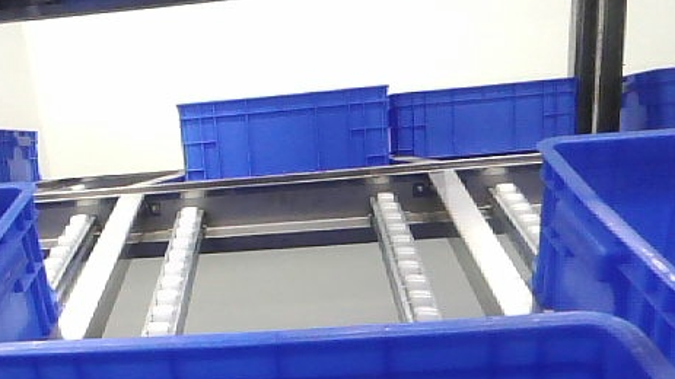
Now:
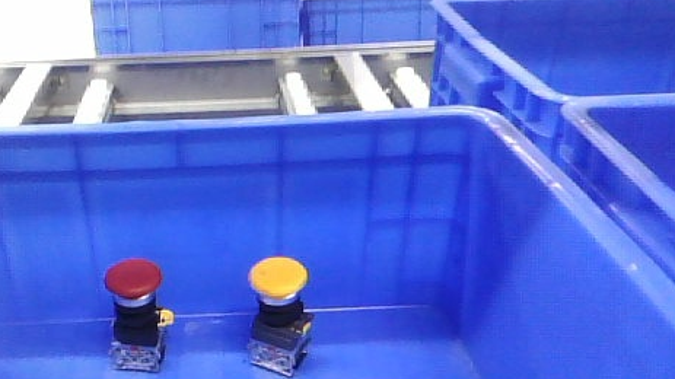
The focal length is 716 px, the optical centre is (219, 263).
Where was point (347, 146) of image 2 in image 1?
[462, 356]
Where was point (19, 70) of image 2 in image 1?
[113, 200]
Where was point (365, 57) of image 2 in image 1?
[460, 173]
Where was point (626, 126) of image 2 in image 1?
out of view
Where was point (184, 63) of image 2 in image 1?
[273, 186]
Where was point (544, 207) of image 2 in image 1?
out of view
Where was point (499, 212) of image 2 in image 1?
out of view
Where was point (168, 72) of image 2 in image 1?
[257, 195]
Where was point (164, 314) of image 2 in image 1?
out of view
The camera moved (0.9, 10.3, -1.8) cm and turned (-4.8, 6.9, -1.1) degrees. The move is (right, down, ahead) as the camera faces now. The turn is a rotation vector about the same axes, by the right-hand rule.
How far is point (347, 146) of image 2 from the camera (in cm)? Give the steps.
In image 1: (462, 356)
Lens distortion: small
Without the rotation = (462, 356) rotated by (4.8, -6.9, 1.1) degrees = (367, 297)
Disparity in y = 297 - 146 = 151 px
Pixels from centre = 297 - 263 = 34 px
Depth = (focal length · move down - pixels from centre · move ahead) / disparity = (716 · 10.3 - 34 · (-1.8)) / 151 = (7374.8 - (-61.2)) / 151 = 7436 / 151 = 49.2 cm
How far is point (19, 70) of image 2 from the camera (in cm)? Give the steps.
In image 1: (113, 200)
Lens distortion: small
Without the rotation = (113, 200) rotated by (4.8, -6.9, 1.1) degrees = (23, 134)
Disparity in y = 134 - 70 = 64 px
Pixels from centre = 134 - 263 = -129 px
Depth = (focal length · move down - pixels from centre · move ahead) / disparity = (716 · 10.3 - (-129) · (-1.8)) / 64 = (7374.8 - 232.2) / 64 = 7142.6 / 64 = 111.6 cm
